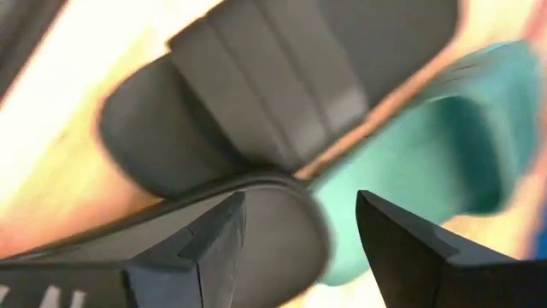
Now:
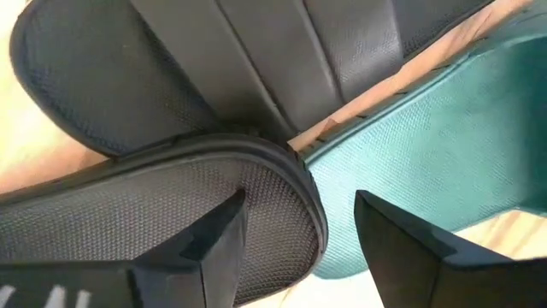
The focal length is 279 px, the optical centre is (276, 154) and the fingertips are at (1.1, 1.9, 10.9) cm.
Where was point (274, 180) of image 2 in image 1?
[289, 202]
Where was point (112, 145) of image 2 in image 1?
[169, 186]
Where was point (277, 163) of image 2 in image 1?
[291, 189]
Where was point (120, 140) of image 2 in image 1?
[175, 182]
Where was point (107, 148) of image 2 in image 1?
[166, 191]
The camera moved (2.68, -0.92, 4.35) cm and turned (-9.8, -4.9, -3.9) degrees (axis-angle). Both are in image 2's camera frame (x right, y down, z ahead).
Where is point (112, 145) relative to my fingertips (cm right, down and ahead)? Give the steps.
Match in image 1: (169, 186)
Lens distortion: small
Corrected for the turn = (169, 186) rotated by (9.8, 4.9, 3.9) degrees = (196, 132)
Shift in x = 196 - 112 = 84 px
Pixels from centre = 196 - 276 = -80 px
Depth = (focal length * move right - pixels from centre * move ahead) / shift = (279 * 2.68 - (-80) * 4.35) / 84 = (747.72 - (-348)) / 84 = 1095.72 / 84 = 13.0 cm
Right of the camera = (x - centre x) * depth / focal length = (112 - 276) * 13.0 / 279 = -7.6 cm
Down from the camera = (y - centre y) * depth / focal length = (145 - 154) * 13.0 / 279 = -0.4 cm
Offset = (right, down, depth) - fingertips = (-7.6, -0.4, 13.0) - (1.1, 1.9, 10.9) = (-8.7, -2.3, 2.1) cm
Between the fingers? no
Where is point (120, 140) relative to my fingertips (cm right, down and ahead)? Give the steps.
Match in image 1: (175, 182)
Lens distortion: small
Corrected for the turn = (175, 182) rotated by (9.8, 4.9, 3.9) degrees = (201, 128)
Shift in x = 201 - 120 = 81 px
Pixels from centre = 201 - 276 = -75 px
Depth = (focal length * move right - pixels from centre * move ahead) / shift = (279 * 2.68 - (-75) * 4.35) / 81 = (747.72 - (-326.25)) / 81 = 1073.97 / 81 = 13.3 cm
Right of the camera = (x - centre x) * depth / focal length = (120 - 276) * 13.3 / 279 = -7.4 cm
Down from the camera = (y - centre y) * depth / focal length = (140 - 154) * 13.3 / 279 = -0.7 cm
Offset = (right, down, depth) - fingertips = (-7.4, -0.7, 13.3) - (1.1, 1.9, 10.9) = (-8.5, -2.6, 2.4) cm
Between the fingers? no
